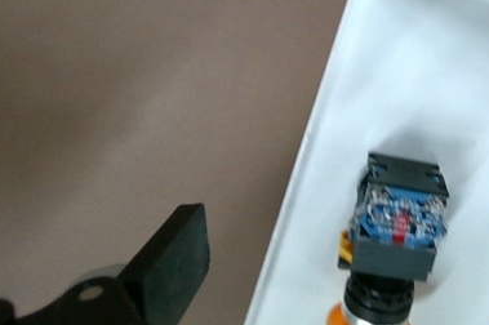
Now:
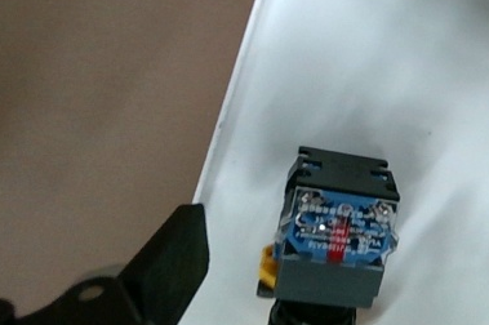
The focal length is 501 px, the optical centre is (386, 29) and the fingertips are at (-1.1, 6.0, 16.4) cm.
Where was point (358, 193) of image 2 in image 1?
[416, 190]
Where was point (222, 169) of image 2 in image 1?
[308, 169]
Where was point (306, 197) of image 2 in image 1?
[375, 192]
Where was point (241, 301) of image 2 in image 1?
[324, 272]
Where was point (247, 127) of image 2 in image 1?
[327, 136]
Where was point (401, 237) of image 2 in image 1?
[451, 226]
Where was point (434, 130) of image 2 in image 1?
[478, 141]
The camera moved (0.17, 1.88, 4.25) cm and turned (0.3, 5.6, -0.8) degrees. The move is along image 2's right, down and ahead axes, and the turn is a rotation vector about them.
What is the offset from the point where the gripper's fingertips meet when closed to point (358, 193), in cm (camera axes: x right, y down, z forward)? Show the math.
In image 1: (416, 190)
Lens distortion: small
Corrected for the turn = (416, 190) rotated by (-0.3, -5.6, 0.8) degrees = (365, 193)
Disparity in x = 365 - 358 = 7 px, too small to triangulate
Depth ≈ 15.2 cm
Right of the camera = (x - centre x) * depth / focal length = (358 - 386) * 15.2 / 501 = -0.8 cm
Down from the camera = (y - centre y) * depth / focal length = (193 - 29) * 15.2 / 501 = 5.0 cm
From the fingertips = (right, down, depth) - fingertips = (-0.8, 5.0, 15.2) - (-1.1, 6.0, 16.4) = (0.3, -1.0, -1.2) cm
Between the fingers? maybe
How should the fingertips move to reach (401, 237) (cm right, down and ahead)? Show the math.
In image 1: (451, 226)
Lens distortion: small
Corrected for the turn = (451, 226) rotated by (-0.3, -5.6, 0.8) degrees = (399, 228)
Disparity in y = 228 - 237 = -9 px, too small to triangulate
Depth ≈ 19.0 cm
Right of the camera = (x - centre x) * depth / focal length = (401 - 386) * 19.0 / 501 = 0.6 cm
Down from the camera = (y - centre y) * depth / focal length = (237 - 29) * 19.0 / 501 = 7.9 cm
From the fingertips = (right, down, depth) - fingertips = (0.6, 7.9, 19.0) - (-1.1, 6.0, 16.4) = (1.7, 1.9, 2.6) cm
Between the fingers? no
